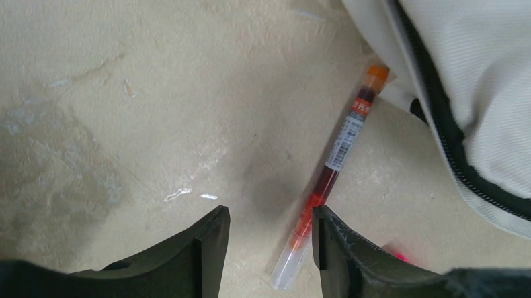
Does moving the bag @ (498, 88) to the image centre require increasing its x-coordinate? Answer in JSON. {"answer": "no"}
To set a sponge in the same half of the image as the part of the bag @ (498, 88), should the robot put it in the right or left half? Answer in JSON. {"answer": "right"}
